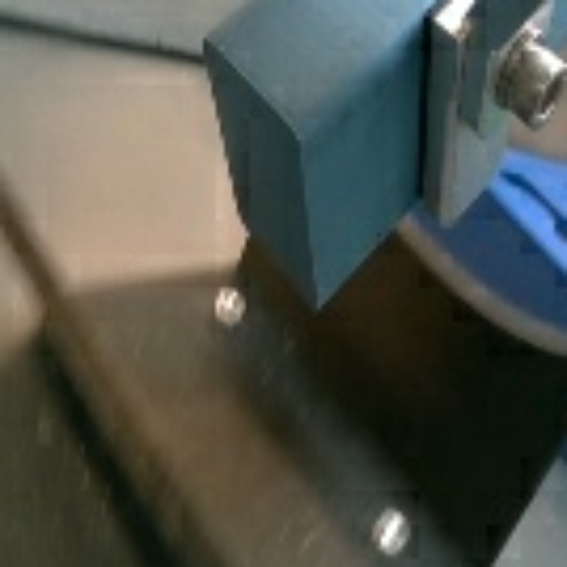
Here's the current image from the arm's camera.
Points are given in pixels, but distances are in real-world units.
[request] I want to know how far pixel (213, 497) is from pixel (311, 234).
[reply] I get 7.5 centimetres.
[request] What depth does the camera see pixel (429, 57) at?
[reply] It's about 11.6 centimetres away.
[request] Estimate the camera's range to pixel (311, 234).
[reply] Its depth is about 11.8 centimetres.
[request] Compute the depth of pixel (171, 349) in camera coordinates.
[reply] The camera is 20.1 centimetres from pixel (171, 349).
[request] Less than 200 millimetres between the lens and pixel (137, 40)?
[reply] No
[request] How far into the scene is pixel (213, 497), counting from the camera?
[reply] About 17.1 centimetres from the camera.
